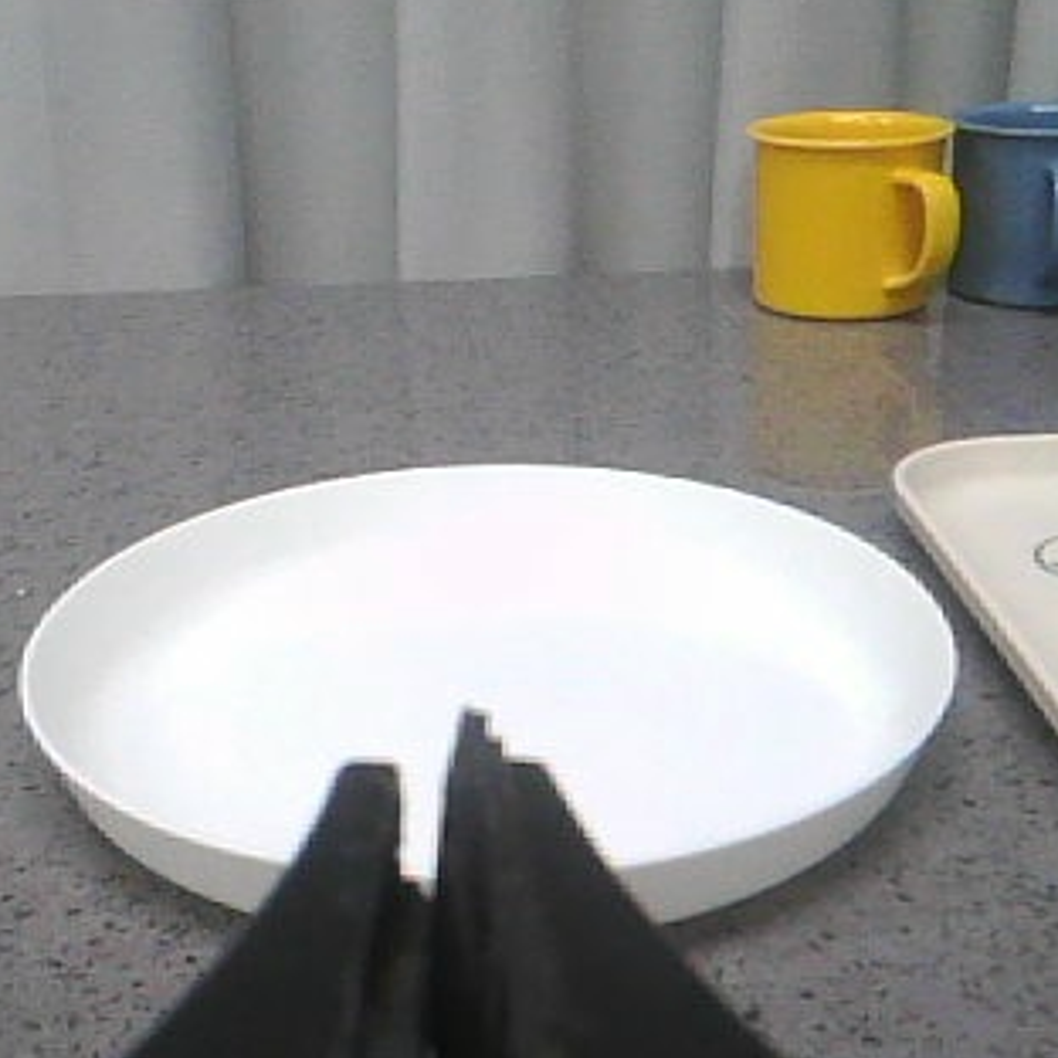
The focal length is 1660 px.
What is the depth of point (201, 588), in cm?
39.0
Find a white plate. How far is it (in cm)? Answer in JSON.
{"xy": [483, 659], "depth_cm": 36.9}
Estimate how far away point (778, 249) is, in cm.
63.9
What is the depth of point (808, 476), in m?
0.476
